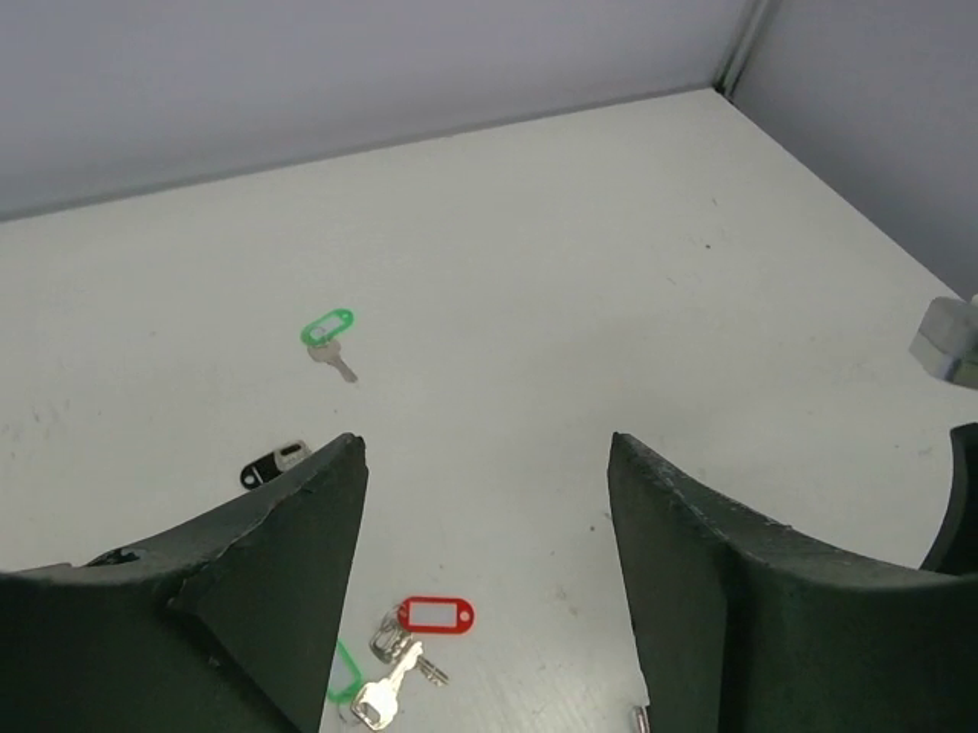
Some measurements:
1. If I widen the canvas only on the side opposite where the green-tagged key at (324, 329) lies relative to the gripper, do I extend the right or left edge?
Right.
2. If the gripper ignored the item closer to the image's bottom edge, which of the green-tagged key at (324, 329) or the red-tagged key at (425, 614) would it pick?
The green-tagged key.
